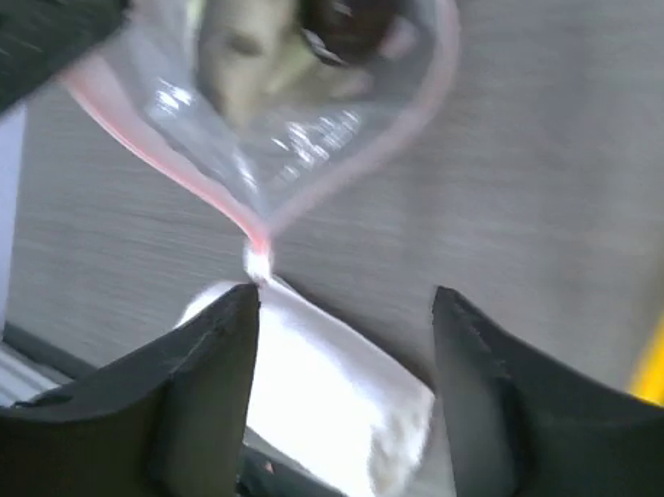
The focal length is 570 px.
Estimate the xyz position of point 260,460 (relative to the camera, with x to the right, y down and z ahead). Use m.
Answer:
(-0.055, 0.164, 0.446)

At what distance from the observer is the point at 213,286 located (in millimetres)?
475

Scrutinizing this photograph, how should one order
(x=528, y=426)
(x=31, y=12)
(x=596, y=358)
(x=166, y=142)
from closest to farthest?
(x=528, y=426) → (x=31, y=12) → (x=166, y=142) → (x=596, y=358)

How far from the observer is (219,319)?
0.113 meters

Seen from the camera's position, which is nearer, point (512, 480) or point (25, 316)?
point (512, 480)

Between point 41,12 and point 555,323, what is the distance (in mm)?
277

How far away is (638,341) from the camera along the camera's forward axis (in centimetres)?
28.4

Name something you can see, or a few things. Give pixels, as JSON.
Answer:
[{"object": "gaping zip-top bag", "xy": [302, 138]}]

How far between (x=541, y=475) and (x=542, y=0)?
315mm

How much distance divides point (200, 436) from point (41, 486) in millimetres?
43

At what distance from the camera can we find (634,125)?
0.285 m

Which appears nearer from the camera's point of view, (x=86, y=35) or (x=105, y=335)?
(x=86, y=35)

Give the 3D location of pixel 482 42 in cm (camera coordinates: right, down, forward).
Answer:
(9.1, -12.4, 33.5)

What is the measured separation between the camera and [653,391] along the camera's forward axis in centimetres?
22.5

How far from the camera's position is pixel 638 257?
284mm

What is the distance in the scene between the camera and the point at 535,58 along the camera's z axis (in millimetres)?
315

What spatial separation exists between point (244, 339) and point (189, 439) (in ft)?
0.124

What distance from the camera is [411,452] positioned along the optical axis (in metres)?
0.343
